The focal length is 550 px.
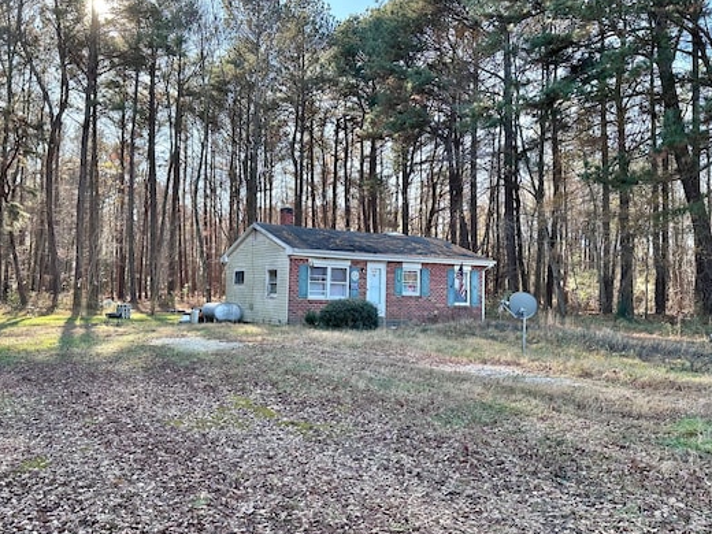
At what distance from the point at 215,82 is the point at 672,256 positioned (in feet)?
67.8

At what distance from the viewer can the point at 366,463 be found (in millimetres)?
4254

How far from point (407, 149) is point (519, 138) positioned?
5.16 meters

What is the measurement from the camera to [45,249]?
28.7 meters

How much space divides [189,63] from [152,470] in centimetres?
2315

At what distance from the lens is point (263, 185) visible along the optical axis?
94.4 ft

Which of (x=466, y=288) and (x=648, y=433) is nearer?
(x=648, y=433)

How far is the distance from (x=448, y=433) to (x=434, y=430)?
0.47 ft

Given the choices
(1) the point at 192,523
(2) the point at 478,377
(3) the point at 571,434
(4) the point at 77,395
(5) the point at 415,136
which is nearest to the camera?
(1) the point at 192,523

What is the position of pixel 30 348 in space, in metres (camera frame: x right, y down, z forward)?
(-6.01, 1.50, 10.14)

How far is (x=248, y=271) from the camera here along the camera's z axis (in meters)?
18.8

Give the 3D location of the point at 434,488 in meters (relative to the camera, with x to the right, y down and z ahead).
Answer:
(0.52, 1.48, 3.78)

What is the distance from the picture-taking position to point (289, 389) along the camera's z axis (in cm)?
682

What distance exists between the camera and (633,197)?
17.0 m

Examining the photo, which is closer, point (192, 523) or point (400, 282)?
point (192, 523)

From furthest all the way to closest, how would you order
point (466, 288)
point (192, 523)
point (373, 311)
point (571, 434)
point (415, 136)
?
point (415, 136) > point (466, 288) > point (373, 311) > point (571, 434) > point (192, 523)

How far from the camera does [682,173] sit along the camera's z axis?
1500cm

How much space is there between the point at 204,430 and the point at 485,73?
19.7 metres

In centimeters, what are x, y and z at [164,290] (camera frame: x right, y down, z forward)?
(-1011, 125, 2909)

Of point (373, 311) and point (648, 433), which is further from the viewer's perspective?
point (373, 311)

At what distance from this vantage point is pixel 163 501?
3401 millimetres

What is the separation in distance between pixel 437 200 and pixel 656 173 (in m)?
14.5

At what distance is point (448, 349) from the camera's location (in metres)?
11.3
